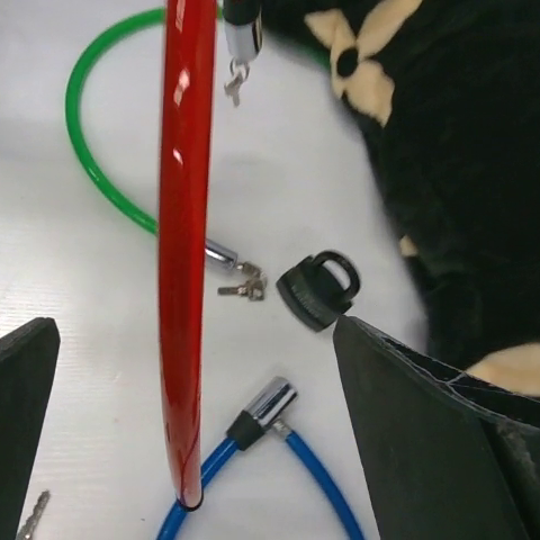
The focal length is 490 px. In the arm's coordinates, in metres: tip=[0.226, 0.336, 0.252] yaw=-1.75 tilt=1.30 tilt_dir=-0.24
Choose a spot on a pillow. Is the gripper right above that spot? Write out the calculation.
Pillow: at (510, 96)
Going straight down, the gripper lands at: (133, 416)
Gap right in the picture ≈ 0.251 m
Gap up in the picture ≈ 0.215 m
Picture right, in the arm's axes = (cos(yaw), sin(yaw)) = (cos(-1.75), sin(-1.75)) = (-0.178, -0.984)
Picture up, in the arm's axes = (-sin(yaw), cos(yaw)) = (0.984, -0.178)
Move = gap right × picture right + gap up × picture up = 0.251 × (-0.178, -0.984) + 0.215 × (0.984, -0.178) = (0.167, -0.285) m
Goal = tip + move = (0.226, 0.336) + (0.167, -0.285) = (0.393, 0.051) m
Length of the move = √(0.167² + (-0.285)²) = 0.330 m
Lined up (within 0.02 m)? 0.330 ≥ 0.02, so no
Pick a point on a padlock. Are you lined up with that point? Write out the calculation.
Padlock: at (317, 298)
Going straight down, the gripper lands at: (133, 416)
Gap right in the picture ≈ 0.134 m
Gap up in the picture ≈ 0.086 m
Picture right, in the arm's axes = (cos(yaw), sin(yaw)) = (cos(-1.75), sin(-1.75)) = (-0.178, -0.984)
Picture up, in the arm's axes = (-sin(yaw), cos(yaw)) = (0.984, -0.178)
Move = gap right × picture right + gap up × picture up = 0.134 × (-0.178, -0.984) + 0.086 × (0.984, -0.178) = (0.061, -0.147) m
Goal = tip + move = (0.226, 0.336) + (0.061, -0.147) = (0.287, 0.189) m
Length of the move = √(0.061² + (-0.147)²) = 0.159 m
Lined up (within 0.02 m)? 0.159 ≥ 0.02, so no
